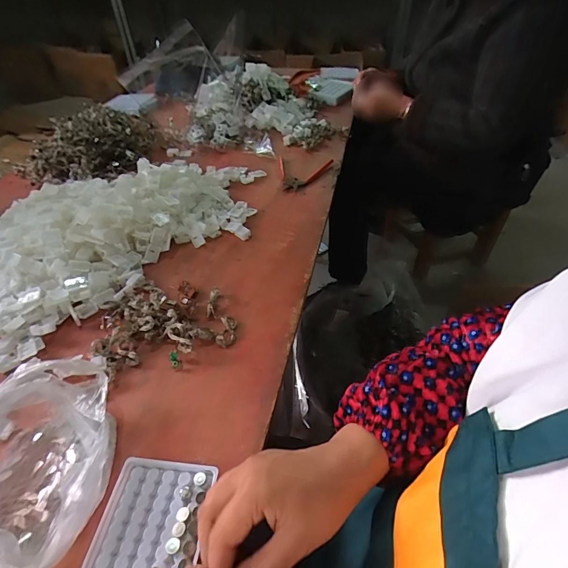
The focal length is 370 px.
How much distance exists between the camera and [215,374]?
1.431 feet

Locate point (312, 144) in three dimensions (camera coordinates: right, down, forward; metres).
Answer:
(0.064, -0.317, 0.842)

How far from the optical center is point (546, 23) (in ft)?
2.493

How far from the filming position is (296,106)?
38.49 inches

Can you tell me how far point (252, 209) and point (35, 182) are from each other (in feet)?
1.509

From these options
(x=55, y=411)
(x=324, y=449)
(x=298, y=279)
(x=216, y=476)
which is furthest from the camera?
(x=298, y=279)

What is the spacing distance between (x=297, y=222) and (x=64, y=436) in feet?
1.489

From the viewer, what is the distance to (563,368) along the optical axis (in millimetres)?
244

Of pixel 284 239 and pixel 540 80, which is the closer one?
pixel 284 239

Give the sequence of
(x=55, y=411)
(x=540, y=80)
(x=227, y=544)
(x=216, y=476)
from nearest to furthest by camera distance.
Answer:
1. (x=227, y=544)
2. (x=216, y=476)
3. (x=55, y=411)
4. (x=540, y=80)

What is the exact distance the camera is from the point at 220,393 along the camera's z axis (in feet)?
1.366

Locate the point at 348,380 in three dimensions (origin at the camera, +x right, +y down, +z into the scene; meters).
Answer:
(0.134, 0.199, 0.764)

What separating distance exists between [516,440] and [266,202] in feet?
1.825

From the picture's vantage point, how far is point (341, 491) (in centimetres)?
27.4

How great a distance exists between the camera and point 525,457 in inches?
8.64

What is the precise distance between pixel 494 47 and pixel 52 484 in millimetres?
1044

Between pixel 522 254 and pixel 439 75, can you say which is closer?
pixel 439 75

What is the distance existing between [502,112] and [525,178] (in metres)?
0.200

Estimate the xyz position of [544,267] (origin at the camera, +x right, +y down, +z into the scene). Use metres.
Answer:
(1.211, -0.075, 1.716)

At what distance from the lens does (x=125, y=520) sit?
1.088 ft

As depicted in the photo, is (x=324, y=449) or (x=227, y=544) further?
(x=324, y=449)

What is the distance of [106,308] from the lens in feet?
1.647

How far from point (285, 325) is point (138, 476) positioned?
230mm
